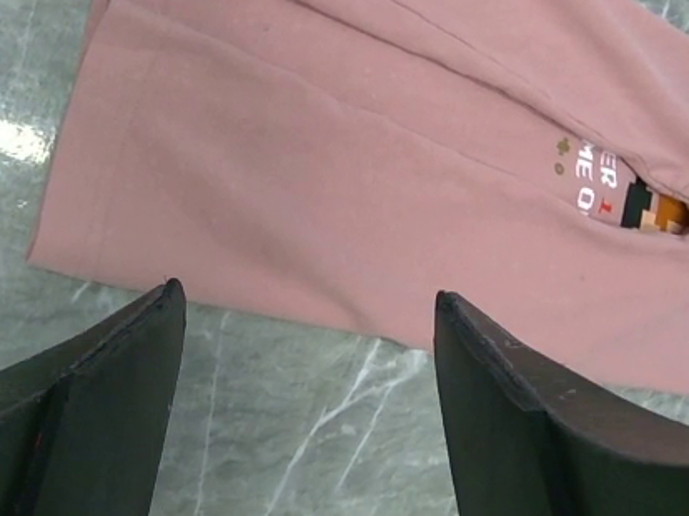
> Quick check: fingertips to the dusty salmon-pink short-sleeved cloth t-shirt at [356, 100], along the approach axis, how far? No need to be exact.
175 millimetres
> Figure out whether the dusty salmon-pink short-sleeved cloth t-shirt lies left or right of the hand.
right
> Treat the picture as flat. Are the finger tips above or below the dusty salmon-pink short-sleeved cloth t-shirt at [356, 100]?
below
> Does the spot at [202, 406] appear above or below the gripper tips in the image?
below
